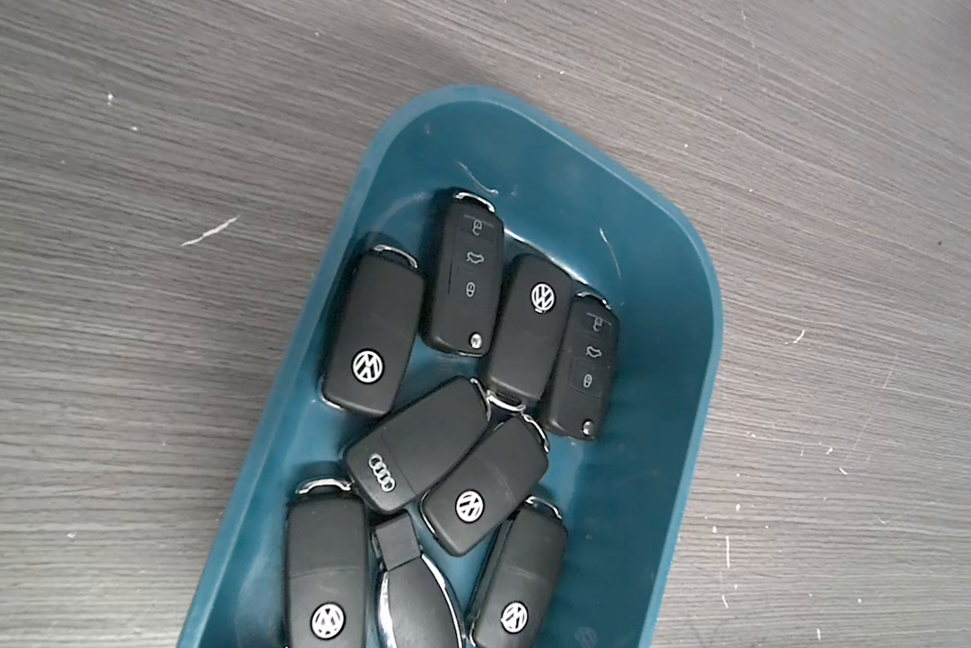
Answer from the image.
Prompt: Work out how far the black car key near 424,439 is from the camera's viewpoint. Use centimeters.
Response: 23.3

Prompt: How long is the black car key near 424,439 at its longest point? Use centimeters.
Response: 6.6

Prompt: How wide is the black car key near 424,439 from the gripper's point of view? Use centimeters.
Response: 3.1

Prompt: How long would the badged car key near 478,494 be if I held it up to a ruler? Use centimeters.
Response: 6.7

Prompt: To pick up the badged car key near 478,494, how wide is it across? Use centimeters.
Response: 3.3

